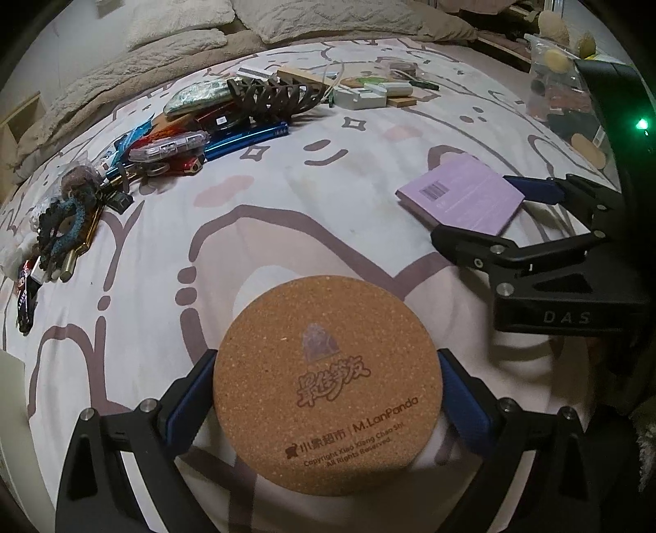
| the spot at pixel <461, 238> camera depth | 11.6 cm. |
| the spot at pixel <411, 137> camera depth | 20.0 cm. |
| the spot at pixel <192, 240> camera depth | 14.7 cm. |
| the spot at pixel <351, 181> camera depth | 16.5 cm. |
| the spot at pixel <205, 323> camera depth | 11.9 cm. |
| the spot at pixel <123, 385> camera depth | 10.0 cm. |
